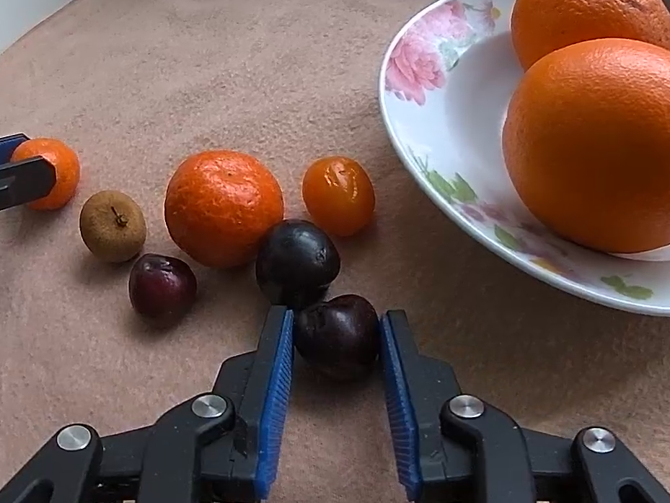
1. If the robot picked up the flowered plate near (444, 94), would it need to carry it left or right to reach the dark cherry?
Left.
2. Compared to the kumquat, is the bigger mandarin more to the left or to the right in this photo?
Left.
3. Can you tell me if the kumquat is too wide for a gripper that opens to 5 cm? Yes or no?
No.
